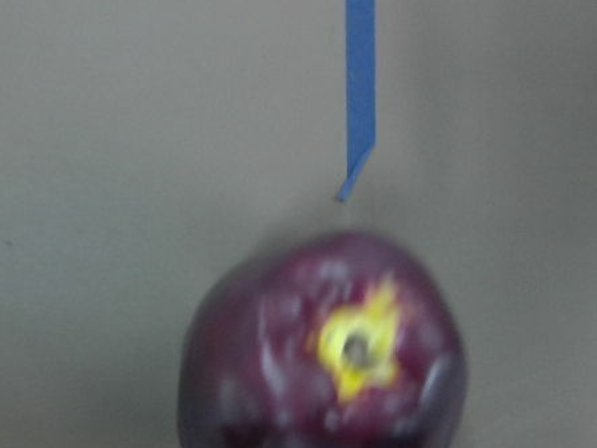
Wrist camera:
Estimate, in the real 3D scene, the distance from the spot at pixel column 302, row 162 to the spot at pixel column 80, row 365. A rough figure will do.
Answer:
10 cm
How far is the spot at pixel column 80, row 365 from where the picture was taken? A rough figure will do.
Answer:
20 cm
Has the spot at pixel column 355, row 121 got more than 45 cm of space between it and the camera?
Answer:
no
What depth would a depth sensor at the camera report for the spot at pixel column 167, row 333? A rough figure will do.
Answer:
20 cm
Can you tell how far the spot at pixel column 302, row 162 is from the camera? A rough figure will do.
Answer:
21 cm
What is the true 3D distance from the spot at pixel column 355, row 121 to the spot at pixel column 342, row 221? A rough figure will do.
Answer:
3 cm
